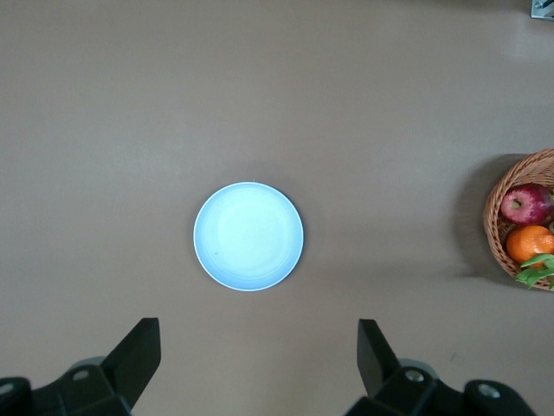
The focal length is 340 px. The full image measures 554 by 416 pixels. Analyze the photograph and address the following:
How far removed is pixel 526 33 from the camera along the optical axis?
0.614 metres

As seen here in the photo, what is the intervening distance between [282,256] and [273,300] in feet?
0.297

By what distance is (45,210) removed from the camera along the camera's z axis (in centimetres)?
62.4

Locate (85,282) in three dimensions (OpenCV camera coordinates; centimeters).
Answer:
(-37.0, 13.4, 63.4)

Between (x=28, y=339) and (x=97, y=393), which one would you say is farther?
(x=28, y=339)

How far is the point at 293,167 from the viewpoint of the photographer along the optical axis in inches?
24.60

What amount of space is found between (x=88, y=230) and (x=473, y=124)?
750 mm

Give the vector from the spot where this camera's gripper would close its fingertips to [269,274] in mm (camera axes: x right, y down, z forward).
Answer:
(-8, 54, 460)

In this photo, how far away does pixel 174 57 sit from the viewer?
0.609 metres

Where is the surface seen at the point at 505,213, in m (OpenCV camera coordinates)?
(0.393, 0.003, 0.578)

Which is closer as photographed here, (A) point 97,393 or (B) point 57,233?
(A) point 97,393

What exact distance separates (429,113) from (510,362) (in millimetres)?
510

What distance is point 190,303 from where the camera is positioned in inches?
25.17

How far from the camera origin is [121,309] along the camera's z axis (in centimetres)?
63.9

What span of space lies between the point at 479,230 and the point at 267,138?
1.443 ft

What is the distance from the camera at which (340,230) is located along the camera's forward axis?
0.634 metres

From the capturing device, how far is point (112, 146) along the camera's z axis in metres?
0.618

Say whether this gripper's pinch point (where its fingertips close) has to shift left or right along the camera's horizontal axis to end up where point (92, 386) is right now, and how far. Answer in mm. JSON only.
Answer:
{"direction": "left", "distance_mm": 46}

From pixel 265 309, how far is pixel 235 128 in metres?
0.346

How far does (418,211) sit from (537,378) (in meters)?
0.410

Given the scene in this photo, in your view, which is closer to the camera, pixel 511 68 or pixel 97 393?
pixel 97 393

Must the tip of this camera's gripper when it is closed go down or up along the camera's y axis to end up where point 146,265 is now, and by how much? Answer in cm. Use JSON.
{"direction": "down", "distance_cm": 4.0}

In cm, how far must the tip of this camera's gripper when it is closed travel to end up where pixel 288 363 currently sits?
53.9

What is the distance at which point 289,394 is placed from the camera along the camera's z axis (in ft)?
2.148

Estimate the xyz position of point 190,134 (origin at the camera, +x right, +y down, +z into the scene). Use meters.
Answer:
(-0.164, -0.142, 0.618)
